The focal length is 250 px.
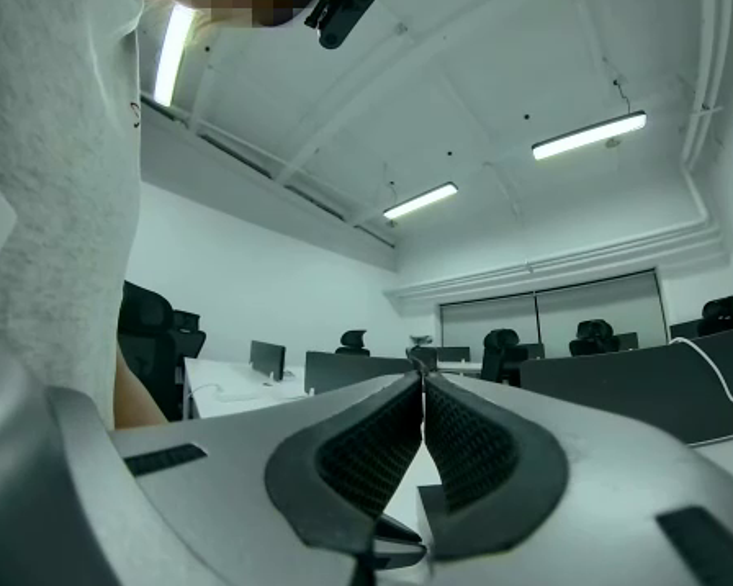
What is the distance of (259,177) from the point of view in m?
3.446

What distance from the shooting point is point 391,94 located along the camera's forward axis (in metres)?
2.063

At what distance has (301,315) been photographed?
371.8 cm

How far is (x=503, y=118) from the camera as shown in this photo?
2032 mm

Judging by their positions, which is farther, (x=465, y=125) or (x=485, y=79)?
(x=465, y=125)

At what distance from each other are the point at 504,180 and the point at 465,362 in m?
2.787

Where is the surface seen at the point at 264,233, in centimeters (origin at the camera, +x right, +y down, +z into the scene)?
(-150.1, -81.8, 349.8)

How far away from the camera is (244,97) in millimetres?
2312

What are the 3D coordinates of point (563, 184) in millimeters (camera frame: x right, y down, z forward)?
(2868, -1537, 2656)

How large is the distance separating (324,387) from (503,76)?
294.7 centimetres

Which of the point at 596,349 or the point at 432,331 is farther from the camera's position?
the point at 432,331

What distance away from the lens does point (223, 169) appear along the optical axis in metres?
3.158

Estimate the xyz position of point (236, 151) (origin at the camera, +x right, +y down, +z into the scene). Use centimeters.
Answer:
(-205.3, -201.1, 325.4)

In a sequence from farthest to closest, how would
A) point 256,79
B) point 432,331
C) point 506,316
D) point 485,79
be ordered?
point 432,331
point 506,316
point 256,79
point 485,79

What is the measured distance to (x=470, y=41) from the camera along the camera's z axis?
52.44 inches

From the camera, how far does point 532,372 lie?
0.534 m

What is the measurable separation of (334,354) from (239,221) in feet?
9.465

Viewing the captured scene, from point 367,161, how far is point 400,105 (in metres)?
1.041

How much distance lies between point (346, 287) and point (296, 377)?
2.437 m

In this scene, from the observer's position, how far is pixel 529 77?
1.467 m

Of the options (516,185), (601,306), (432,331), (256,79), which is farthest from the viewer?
(432,331)

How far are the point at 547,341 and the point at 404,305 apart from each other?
2697 millimetres

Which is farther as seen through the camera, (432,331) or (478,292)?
(432,331)
